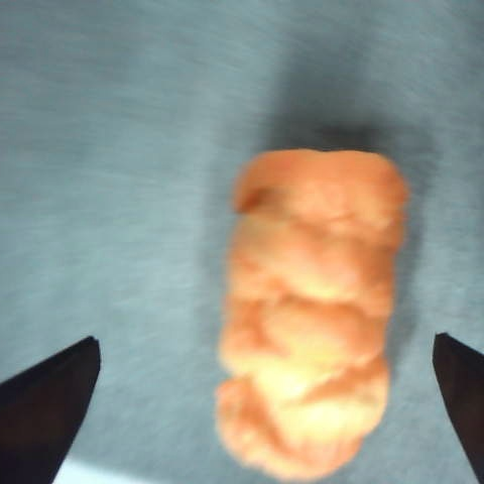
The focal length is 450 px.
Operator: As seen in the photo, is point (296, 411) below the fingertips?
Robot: yes
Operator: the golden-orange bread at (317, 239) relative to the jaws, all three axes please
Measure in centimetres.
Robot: 1.4 right / 2.6 up / 1.7 forward
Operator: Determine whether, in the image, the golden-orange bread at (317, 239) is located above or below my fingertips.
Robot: above
